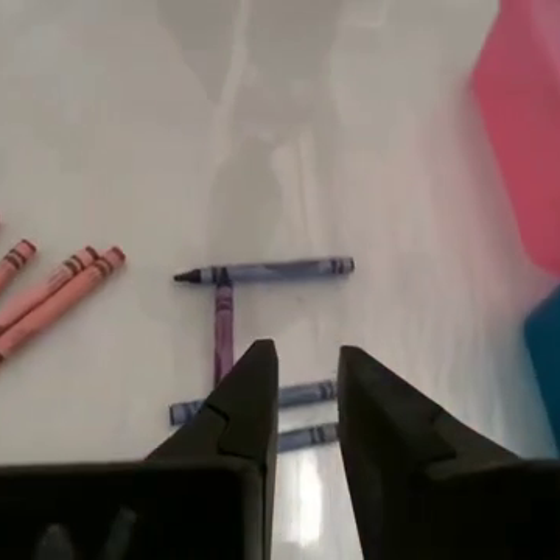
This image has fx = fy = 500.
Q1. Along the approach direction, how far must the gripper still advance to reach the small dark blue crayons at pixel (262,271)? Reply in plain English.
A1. 13.9cm along the approach axis.

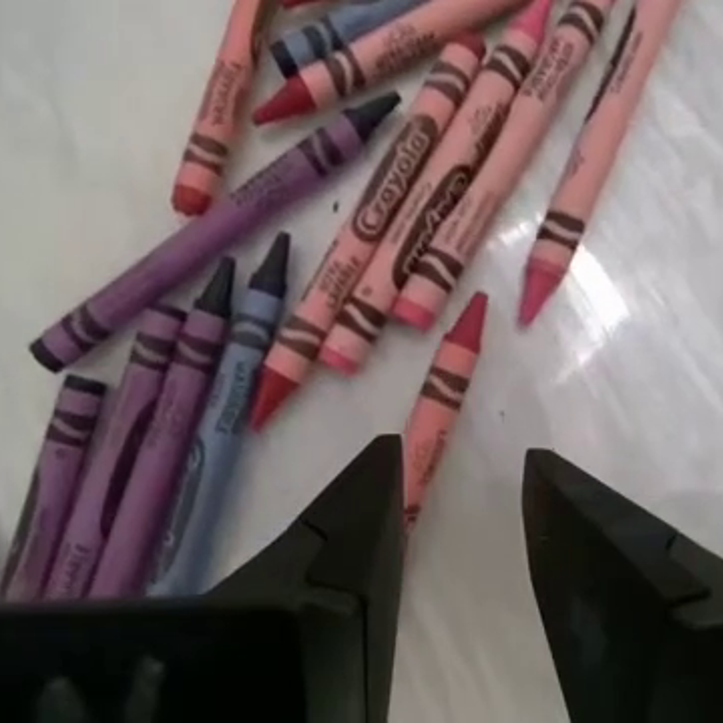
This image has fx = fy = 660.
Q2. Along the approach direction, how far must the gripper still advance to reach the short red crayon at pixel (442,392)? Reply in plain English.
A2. 2.0cm along the approach axis.

